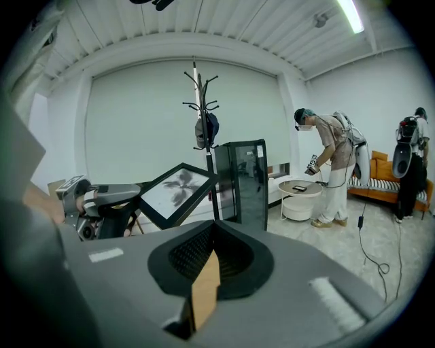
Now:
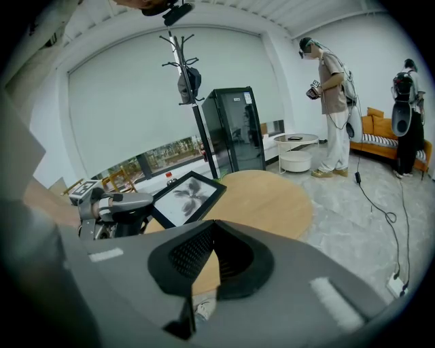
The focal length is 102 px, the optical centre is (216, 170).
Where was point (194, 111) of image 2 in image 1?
[207, 159]
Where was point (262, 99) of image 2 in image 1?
[272, 142]
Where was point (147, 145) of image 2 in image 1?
[155, 174]
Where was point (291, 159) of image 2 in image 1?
[293, 208]
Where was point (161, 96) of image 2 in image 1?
[177, 130]
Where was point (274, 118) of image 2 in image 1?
[280, 161]
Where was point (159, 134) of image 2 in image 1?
[169, 167]
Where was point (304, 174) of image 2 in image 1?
[304, 223]
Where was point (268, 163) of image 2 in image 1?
[270, 206]
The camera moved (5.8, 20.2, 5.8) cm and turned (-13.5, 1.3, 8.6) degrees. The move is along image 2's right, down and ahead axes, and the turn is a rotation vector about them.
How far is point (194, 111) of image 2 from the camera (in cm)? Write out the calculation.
In image 1: (207, 159)
Lens distortion: too large to triangulate
Estimated depth ≈ 75.0 cm
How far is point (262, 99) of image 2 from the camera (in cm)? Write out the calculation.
In image 1: (272, 142)
Lens distortion: too large to triangulate
Estimated depth ≈ 142.0 cm
